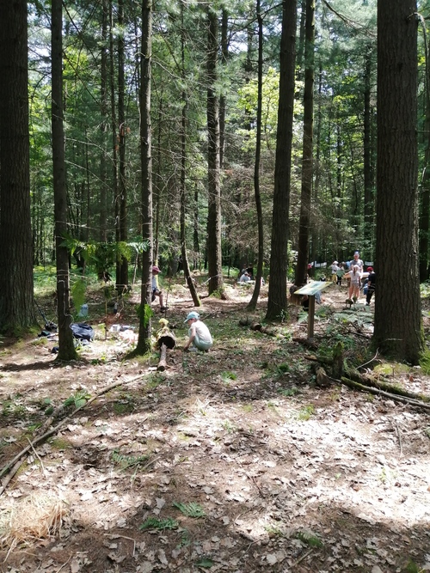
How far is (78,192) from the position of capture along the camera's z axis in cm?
2850

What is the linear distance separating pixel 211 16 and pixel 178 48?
490cm

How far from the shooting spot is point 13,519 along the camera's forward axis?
3.06 metres

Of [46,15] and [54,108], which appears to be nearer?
[54,108]

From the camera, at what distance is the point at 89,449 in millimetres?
4188

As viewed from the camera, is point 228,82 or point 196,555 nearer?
point 196,555

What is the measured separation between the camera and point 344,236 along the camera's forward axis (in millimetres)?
16844

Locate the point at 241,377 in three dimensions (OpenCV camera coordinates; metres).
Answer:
(0.44, 1.52, 6.36)

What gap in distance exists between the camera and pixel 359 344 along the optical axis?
711 centimetres

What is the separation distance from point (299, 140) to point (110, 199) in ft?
33.7

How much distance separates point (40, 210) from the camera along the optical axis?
2955 cm

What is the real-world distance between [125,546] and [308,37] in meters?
14.0

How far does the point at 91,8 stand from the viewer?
8.62 metres

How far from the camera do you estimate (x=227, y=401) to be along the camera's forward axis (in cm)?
538

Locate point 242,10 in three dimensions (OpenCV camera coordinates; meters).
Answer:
(0.72, -7.39, 10.22)

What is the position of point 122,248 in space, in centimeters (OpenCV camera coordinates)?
(-153, -62, 630)

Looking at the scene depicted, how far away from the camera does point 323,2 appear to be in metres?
9.92

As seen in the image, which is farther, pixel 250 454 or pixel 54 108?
pixel 54 108

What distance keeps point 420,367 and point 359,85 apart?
20618 millimetres

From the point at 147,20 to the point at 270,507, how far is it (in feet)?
23.8

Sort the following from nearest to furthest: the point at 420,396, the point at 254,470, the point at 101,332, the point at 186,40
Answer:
the point at 254,470 → the point at 420,396 → the point at 186,40 → the point at 101,332

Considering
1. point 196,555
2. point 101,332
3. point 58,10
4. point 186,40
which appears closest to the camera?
point 196,555

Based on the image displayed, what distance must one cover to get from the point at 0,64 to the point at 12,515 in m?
7.99
